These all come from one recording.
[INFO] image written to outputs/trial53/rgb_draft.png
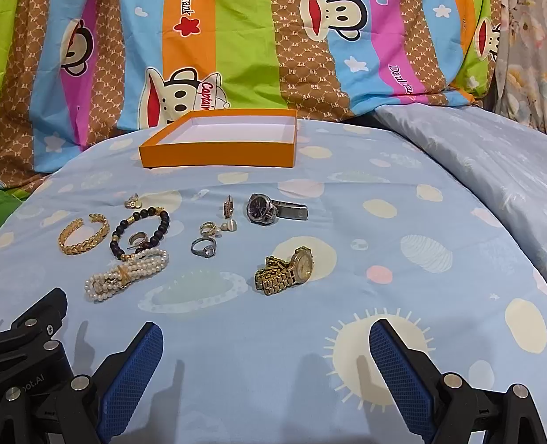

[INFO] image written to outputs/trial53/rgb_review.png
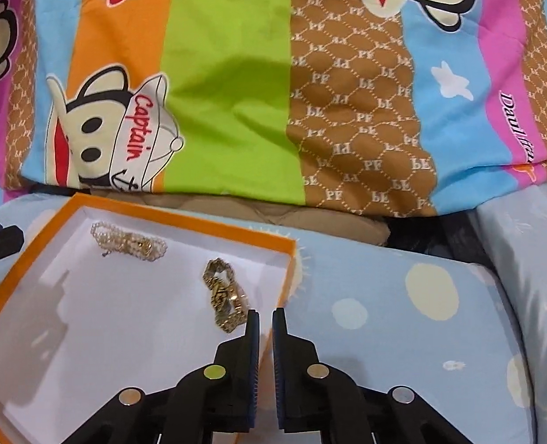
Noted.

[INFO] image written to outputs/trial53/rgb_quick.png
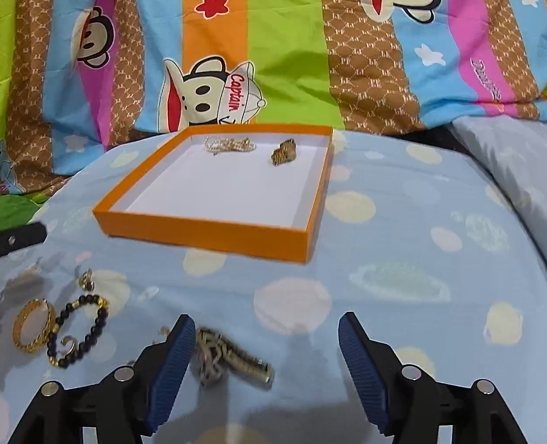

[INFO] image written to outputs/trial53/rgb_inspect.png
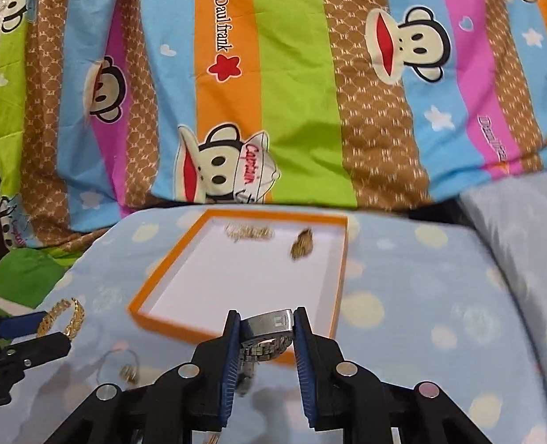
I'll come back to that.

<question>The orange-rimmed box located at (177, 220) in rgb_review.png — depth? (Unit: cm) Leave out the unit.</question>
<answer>19.8</answer>
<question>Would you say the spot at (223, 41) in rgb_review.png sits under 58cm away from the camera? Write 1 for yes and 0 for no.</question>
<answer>1</answer>
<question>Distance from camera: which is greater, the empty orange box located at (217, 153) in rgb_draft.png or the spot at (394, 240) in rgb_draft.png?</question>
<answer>empty orange box located at (217, 153) in rgb_draft.png</answer>
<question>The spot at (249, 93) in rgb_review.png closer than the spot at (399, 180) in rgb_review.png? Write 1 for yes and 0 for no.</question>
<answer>0</answer>
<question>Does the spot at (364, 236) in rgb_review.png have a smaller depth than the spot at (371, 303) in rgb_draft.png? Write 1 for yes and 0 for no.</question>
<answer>0</answer>
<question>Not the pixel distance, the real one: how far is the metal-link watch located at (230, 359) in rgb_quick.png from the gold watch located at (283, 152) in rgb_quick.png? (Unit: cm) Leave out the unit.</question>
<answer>24.0</answer>
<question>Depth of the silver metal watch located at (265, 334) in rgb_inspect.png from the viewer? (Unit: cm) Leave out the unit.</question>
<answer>10.4</answer>
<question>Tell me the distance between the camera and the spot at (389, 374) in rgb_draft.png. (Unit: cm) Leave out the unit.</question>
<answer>8.7</answer>
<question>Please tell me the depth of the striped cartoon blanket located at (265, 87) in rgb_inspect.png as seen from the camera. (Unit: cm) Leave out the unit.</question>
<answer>50.0</answer>
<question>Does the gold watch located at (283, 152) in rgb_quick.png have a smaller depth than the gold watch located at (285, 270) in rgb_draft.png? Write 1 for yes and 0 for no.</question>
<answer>0</answer>
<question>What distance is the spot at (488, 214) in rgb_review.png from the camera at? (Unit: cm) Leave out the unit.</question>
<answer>21.4</answer>
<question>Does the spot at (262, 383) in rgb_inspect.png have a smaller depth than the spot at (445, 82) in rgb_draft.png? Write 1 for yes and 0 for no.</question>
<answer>1</answer>
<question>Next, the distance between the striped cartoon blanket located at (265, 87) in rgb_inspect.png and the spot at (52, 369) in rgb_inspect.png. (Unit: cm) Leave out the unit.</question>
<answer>58.5</answer>
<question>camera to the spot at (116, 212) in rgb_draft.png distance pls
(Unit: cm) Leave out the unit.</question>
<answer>26.2</answer>
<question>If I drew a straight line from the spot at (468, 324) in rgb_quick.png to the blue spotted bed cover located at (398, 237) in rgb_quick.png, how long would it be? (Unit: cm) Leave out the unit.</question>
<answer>9.1</answer>
